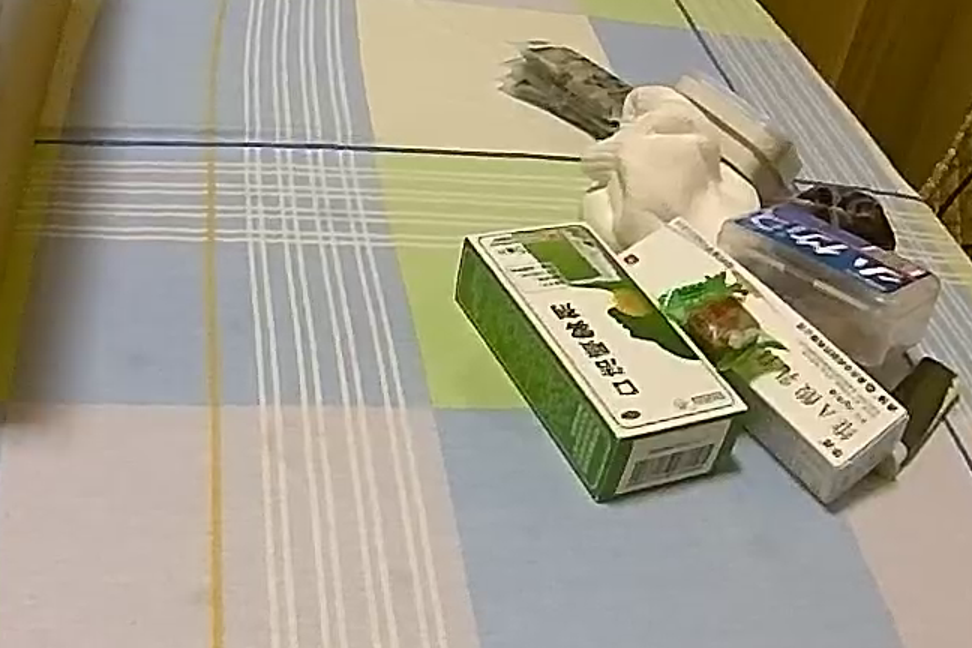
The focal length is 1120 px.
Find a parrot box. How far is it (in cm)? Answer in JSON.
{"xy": [603, 371], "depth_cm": 37.2}
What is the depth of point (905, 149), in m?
1.13
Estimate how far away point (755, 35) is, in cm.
68.7
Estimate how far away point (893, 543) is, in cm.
37.6
